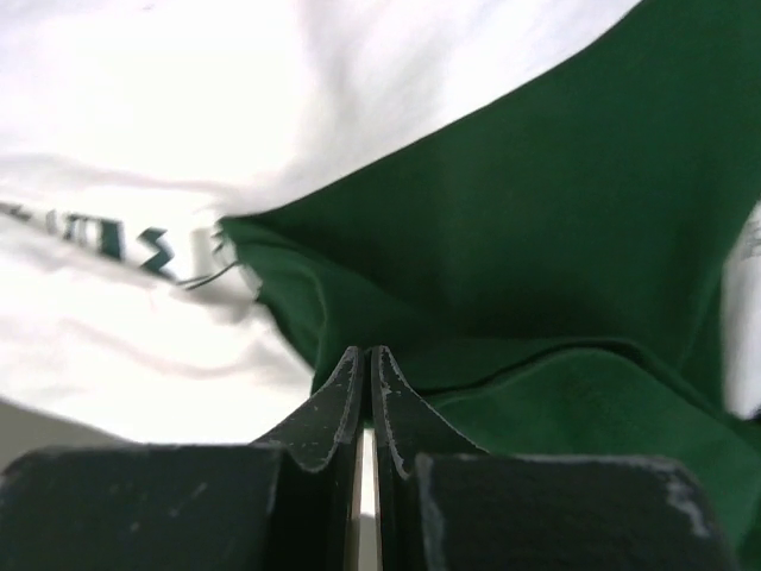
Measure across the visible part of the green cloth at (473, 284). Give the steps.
Real span: about 20.4 cm
Edges: (263, 284), (719, 284)
Span in pixels = 719 - 263 = 456 px
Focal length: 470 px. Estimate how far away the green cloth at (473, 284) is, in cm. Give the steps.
Depth = focal length * real span / span in pixels = 470 * 20.4 / 456 = 21.0 cm
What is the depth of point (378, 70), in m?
0.204
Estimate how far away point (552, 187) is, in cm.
20.0
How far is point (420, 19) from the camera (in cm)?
19.8
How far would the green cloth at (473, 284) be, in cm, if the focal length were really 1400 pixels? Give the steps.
Depth = focal length * real span / span in pixels = 1400 * 20.4 / 456 = 62.6 cm
